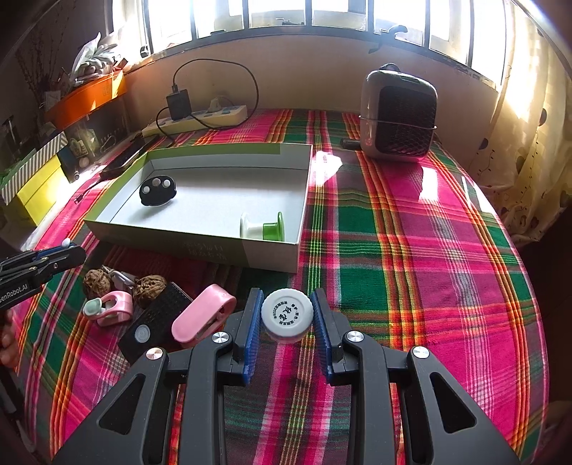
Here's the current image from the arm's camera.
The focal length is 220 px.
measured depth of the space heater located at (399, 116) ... 0.224 metres
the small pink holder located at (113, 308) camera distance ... 0.123 metres
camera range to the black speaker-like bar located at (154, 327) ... 0.115 metres
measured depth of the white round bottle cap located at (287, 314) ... 0.106 metres
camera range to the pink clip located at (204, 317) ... 0.121 metres
